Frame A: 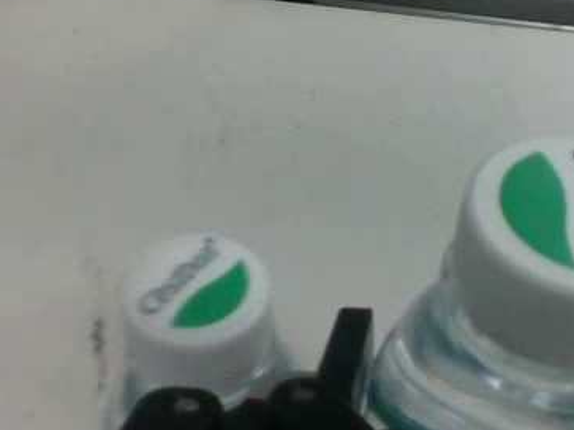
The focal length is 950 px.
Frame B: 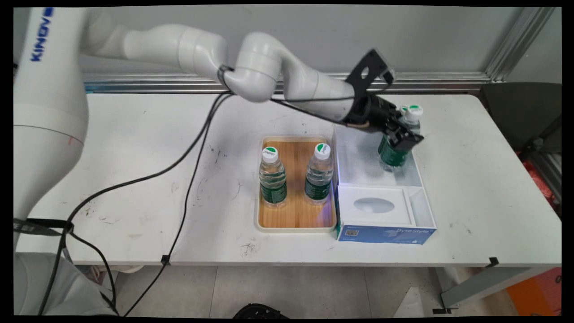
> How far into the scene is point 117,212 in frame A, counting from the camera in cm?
46.6 centimetres
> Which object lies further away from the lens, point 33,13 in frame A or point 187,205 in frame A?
Point 33,13 in frame A
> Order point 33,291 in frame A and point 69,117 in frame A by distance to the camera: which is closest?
Point 33,291 in frame A
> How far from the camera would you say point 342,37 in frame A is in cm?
56.2 centimetres
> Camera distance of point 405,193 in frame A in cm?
47.5 centimetres
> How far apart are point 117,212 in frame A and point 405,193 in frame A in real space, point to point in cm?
14.1 centimetres
